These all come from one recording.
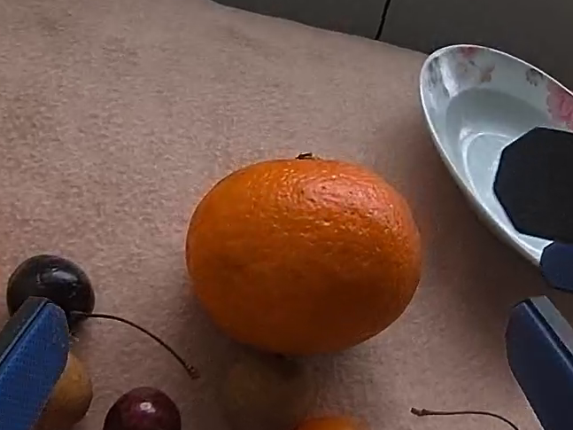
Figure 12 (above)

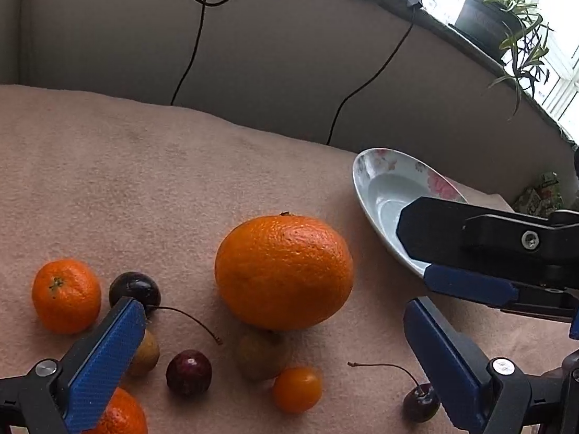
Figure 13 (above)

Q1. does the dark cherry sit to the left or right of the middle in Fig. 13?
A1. Left

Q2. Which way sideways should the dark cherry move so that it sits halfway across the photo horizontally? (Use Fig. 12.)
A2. Right

